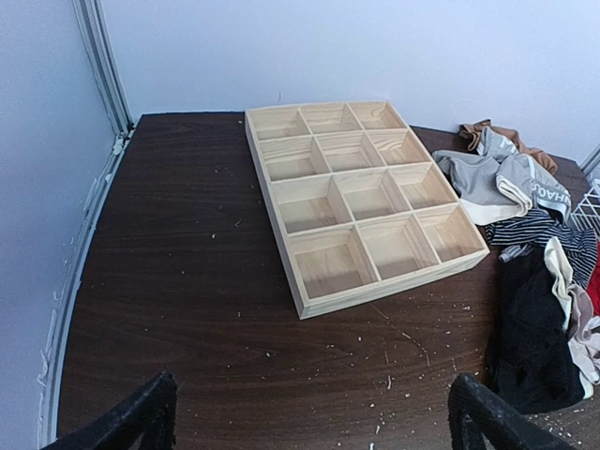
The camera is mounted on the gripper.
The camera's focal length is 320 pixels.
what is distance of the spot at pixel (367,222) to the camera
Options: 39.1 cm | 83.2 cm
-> 39.1 cm
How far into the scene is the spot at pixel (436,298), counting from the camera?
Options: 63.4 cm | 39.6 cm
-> 39.6 cm
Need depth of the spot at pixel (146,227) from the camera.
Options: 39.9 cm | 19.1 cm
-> 39.9 cm
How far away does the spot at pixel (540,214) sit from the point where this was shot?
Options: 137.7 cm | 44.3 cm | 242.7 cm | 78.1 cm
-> 44.3 cm
